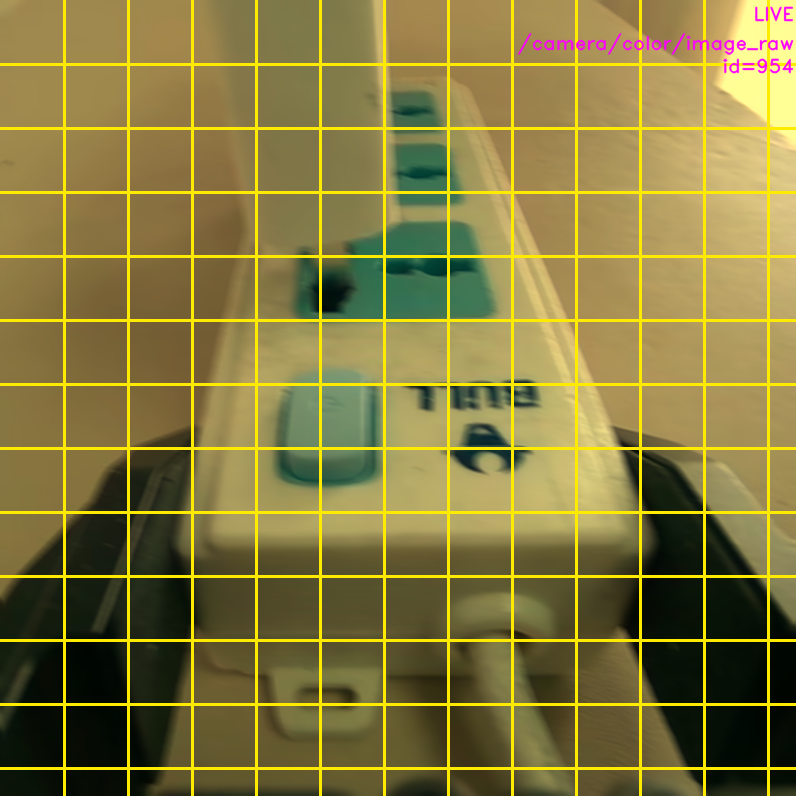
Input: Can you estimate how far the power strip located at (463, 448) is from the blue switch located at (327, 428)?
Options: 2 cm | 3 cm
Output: 2 cm
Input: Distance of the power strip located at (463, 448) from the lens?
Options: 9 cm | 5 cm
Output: 9 cm
